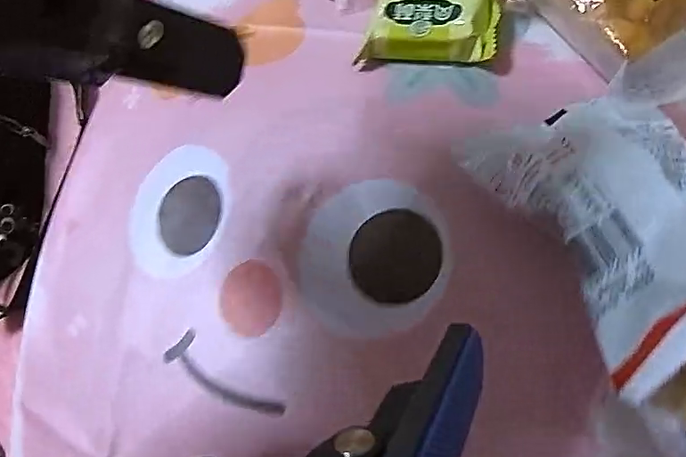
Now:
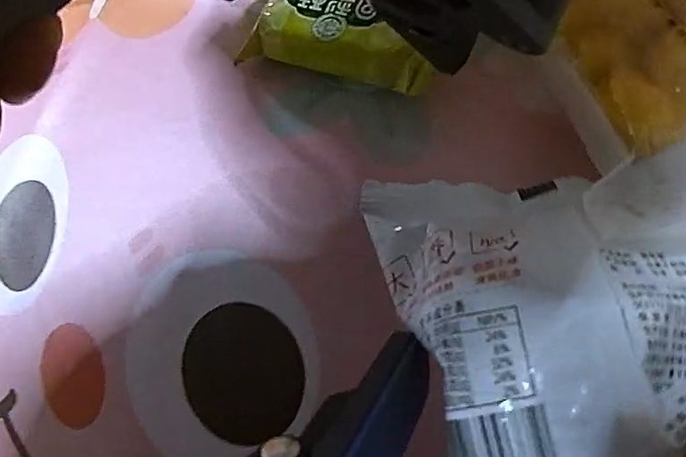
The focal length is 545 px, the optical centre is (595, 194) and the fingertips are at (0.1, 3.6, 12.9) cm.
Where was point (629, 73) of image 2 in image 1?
[617, 19]
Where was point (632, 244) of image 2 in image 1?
[639, 112]
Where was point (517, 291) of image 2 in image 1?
[581, 157]
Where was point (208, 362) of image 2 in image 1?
[370, 254]
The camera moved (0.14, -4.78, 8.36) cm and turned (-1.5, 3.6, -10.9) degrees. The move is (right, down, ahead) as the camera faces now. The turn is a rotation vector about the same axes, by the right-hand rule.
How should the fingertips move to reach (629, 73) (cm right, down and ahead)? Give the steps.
In image 1: (617, 19)
Lens distortion: too large to triangulate
Depth by eye ~ 13.6 cm
Right of the camera = (x - centre x) * depth / focal length = (629 - 595) * 13.6 / 545 = 0.8 cm
Down from the camera = (y - centre y) * depth / focal length = (73 - 194) * 13.6 / 545 = -3.0 cm
From the fingertips = (right, down, depth) - fingertips = (0.8, -3.0, 13.6) - (0.1, 3.6, 12.9) = (0.7, -6.6, 0.7) cm
Between the fingers? no
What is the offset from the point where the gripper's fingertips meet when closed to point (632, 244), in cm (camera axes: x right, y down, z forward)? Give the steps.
In image 1: (639, 112)
Lens distortion: small
Corrected for the turn = (639, 112) rotated by (1.5, -3.6, 10.9) degrees = (621, 104)
Disparity in y = 104 - 244 = -140 px
Pixels from centre = 104 - 194 = -90 px
Depth = (focal length * move down - pixels from centre * move ahead) / disparity = (545 * (-4.78) - (-90) * 8.36) / (-140) = (-2605.1 - (-752.4)) / (-140) = -1852.7 / (-140) = 13.2 cm
Right of the camera = (x - centre x) * depth / focal length = (632 - 595) * 13.2 / 545 = 0.9 cm
Down from the camera = (y - centre y) * depth / focal length = (244 - 194) * 13.2 / 545 = 1.2 cm
From the fingertips = (right, down, depth) - fingertips = (0.9, 1.2, 13.2) - (0.1, 3.6, 12.9) = (0.8, -2.4, 0.3) cm
Between the fingers? no
